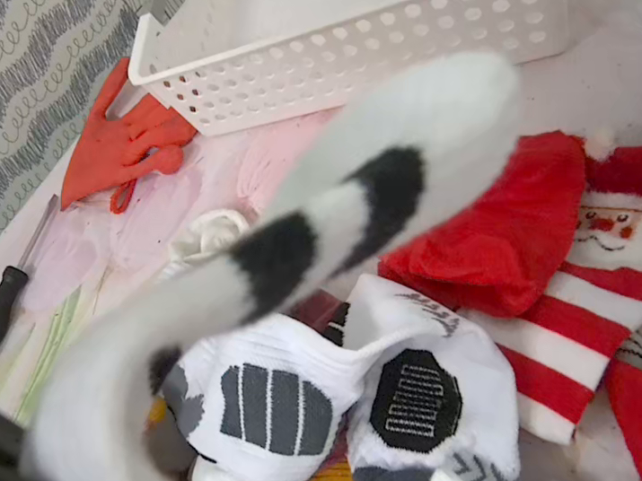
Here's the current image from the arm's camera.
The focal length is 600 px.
Of the surface at (539,422) and the surface at (53,324), the one nearer the lens is the surface at (539,422).
Taking depth into account, the surface at (53,324) and the surface at (539,422) are 38.0 centimetres apart.
Measured from the camera, the surface at (223,135) is 48.6 centimetres away.
The Euclidean distance from the surface at (594,52) to the surface at (13,205) measures 54.6 centimetres.
Measured point to point, the surface at (319,52) and the surface at (223,135) are 12.8 centimetres apart.
